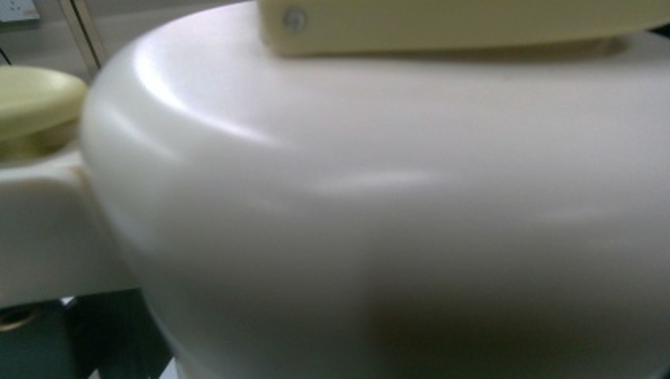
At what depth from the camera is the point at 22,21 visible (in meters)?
0.94

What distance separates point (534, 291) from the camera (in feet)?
0.15

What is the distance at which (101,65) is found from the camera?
1.11 m

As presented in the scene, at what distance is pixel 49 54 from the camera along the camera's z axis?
1.01 m

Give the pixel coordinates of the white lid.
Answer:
(380, 196)

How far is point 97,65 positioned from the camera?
3.619 feet

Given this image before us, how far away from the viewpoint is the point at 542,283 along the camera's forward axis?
45 millimetres

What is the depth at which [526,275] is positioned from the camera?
4.5 cm

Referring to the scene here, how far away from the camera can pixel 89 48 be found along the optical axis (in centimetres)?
106.7
